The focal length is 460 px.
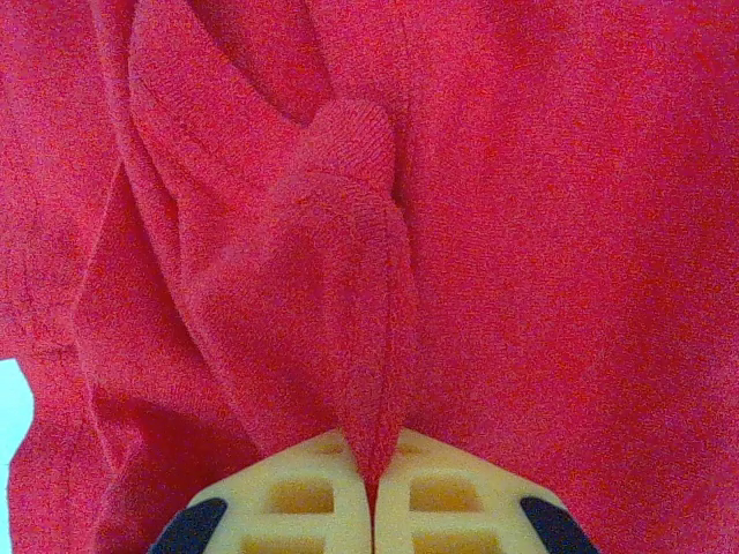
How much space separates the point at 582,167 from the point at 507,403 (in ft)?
0.18

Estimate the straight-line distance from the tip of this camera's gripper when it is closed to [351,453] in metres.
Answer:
0.02

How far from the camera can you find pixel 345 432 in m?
0.09

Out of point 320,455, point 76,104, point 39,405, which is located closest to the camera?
point 320,455

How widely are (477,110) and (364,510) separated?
0.08m

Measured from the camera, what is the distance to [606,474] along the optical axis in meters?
0.11

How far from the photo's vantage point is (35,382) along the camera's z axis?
0.16 meters

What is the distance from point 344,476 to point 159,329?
2.85 inches

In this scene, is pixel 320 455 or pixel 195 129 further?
pixel 195 129

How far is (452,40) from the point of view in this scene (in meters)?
0.09

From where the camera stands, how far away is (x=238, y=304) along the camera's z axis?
101 millimetres

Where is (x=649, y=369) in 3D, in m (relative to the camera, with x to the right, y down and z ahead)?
(0.066, 0.021, 0.105)

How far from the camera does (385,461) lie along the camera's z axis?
74mm

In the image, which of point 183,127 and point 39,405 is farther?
point 39,405

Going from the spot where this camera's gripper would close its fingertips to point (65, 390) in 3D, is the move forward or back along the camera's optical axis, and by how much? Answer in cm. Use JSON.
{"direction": "forward", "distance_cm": 6.4}

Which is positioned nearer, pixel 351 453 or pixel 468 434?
pixel 351 453

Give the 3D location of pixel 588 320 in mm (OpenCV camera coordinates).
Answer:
(52, 10, 105)

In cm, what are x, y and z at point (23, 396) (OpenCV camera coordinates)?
(-12.2, 4.2, 16.1)

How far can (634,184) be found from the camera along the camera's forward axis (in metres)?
0.10

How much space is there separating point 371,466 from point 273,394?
0.04 meters

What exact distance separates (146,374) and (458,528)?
3.56 inches

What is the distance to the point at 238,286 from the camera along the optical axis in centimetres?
10.1

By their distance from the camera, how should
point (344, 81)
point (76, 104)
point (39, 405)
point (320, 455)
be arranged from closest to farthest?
point (320, 455) → point (344, 81) → point (76, 104) → point (39, 405)

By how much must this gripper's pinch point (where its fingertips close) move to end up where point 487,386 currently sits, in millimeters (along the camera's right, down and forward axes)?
(28, -10, 15)

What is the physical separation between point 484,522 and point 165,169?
10.0cm

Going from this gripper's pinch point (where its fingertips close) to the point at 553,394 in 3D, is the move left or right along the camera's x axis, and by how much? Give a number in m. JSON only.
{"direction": "right", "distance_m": 0.044}

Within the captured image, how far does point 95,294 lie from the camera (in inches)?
4.67
